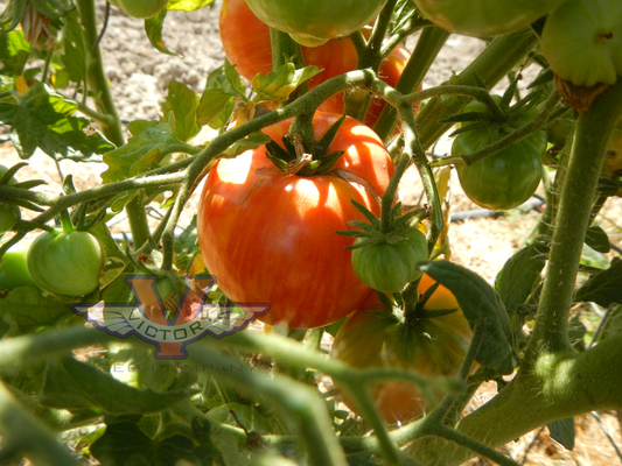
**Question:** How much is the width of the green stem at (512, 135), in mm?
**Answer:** 5 millimetres wide.

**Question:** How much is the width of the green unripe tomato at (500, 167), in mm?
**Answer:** 47 millimetres wide.

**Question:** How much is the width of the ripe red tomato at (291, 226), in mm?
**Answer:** 97 millimetres wide.

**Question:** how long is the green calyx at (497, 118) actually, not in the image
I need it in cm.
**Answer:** About 5 centimetres.

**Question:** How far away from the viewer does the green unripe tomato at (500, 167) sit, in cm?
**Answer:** Maybe 42 centimetres.

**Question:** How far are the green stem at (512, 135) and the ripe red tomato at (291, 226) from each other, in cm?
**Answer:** Best guess: 11 centimetres.

